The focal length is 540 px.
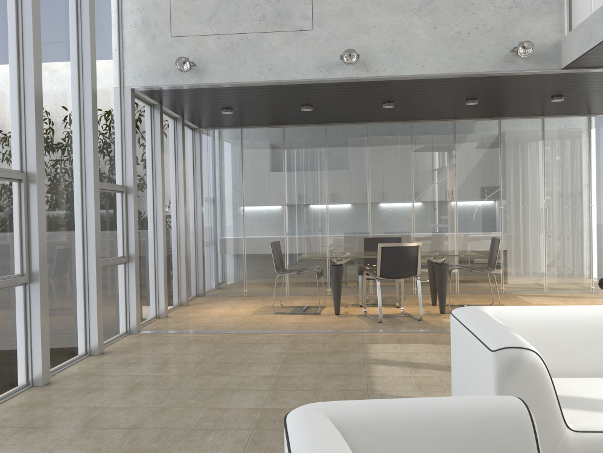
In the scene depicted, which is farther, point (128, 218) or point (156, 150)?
point (156, 150)

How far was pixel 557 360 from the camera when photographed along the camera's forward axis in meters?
2.78

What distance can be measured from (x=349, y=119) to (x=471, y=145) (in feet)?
6.38

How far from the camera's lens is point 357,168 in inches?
331

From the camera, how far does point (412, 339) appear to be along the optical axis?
531 cm

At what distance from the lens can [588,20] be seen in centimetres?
483

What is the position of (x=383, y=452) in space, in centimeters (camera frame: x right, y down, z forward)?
(21, 59, 140)

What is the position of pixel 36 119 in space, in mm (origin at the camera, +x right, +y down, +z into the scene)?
(-1997, -808, 4044)

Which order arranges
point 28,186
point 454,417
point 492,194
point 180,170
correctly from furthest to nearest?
point 492,194
point 180,170
point 28,186
point 454,417

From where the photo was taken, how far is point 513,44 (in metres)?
5.49

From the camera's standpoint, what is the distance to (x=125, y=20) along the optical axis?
5.83 meters

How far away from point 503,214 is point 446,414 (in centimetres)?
728

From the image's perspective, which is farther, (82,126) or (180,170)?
(180,170)

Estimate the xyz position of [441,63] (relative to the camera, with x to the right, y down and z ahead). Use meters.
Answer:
(1.46, -1.69, 5.55)

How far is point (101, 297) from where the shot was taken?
505cm

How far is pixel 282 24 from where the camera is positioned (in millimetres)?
5683

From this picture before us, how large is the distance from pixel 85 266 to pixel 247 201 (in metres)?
3.81

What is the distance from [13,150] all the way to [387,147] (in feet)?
18.5

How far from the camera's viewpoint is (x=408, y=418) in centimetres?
144

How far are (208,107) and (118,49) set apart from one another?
146 cm

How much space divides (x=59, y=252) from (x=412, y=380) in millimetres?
3073

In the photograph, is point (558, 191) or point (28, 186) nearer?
point (28, 186)

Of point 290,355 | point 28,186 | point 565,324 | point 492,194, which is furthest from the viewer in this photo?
point 492,194
